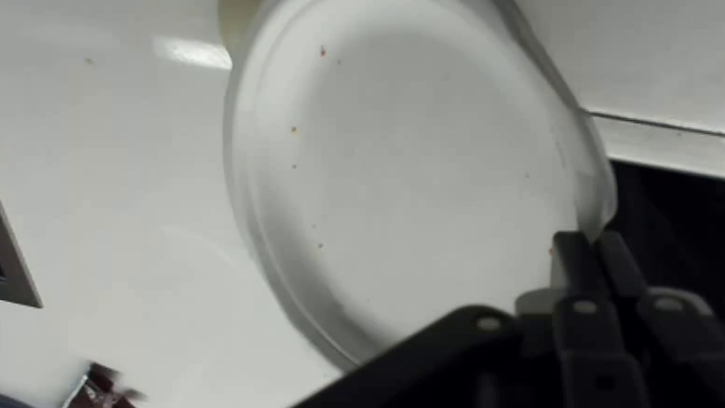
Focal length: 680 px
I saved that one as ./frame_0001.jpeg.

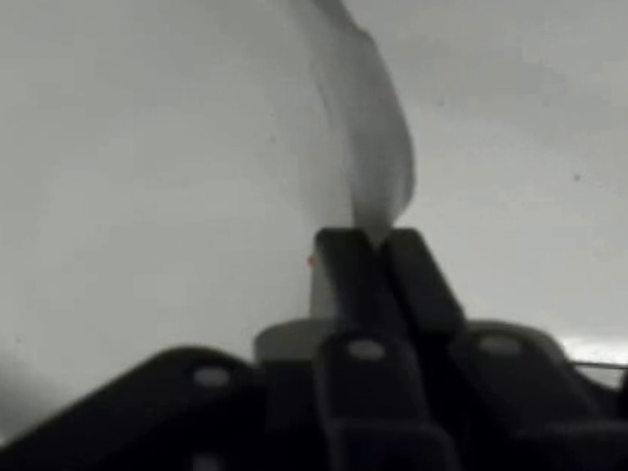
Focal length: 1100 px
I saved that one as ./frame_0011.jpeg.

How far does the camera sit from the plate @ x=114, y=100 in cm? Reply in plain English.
It's roughly 19.3 centimetres from the lens.
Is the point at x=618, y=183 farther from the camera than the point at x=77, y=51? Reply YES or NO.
YES
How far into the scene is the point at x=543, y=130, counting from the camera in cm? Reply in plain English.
Around 28.8 centimetres.
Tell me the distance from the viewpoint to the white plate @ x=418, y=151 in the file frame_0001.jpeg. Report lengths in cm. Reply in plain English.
The white plate @ x=418, y=151 in the file frame_0001.jpeg sits about 20.6 centimetres away.
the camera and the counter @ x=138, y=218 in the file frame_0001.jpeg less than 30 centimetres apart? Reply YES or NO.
NO
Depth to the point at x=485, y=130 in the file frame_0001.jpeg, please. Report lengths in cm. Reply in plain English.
Somewhere near 18.9 centimetres.
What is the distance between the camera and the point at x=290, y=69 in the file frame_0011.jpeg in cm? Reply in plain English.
Depth: 17.8 centimetres.
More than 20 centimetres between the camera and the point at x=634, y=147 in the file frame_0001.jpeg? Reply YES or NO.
YES
